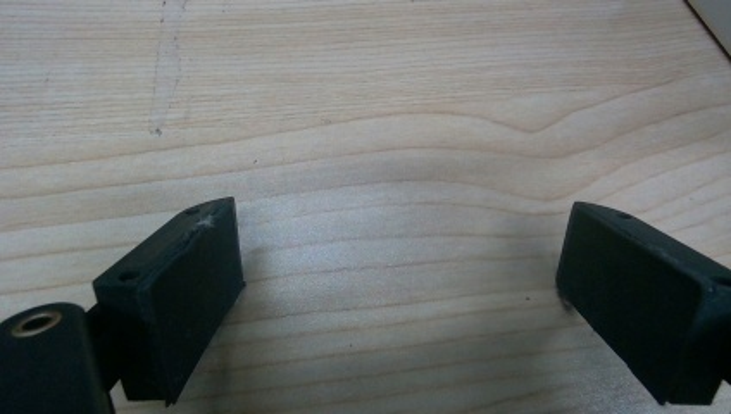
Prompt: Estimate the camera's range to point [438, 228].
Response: about 12.6 cm

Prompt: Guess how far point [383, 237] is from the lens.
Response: about 12.4 cm

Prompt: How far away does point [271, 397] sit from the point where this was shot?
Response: about 10.5 cm

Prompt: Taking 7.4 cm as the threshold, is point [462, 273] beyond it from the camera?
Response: yes

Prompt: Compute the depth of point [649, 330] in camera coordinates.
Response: about 7.3 cm

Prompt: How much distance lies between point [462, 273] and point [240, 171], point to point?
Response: about 8.3 cm

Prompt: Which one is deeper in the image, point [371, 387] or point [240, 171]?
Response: point [240, 171]

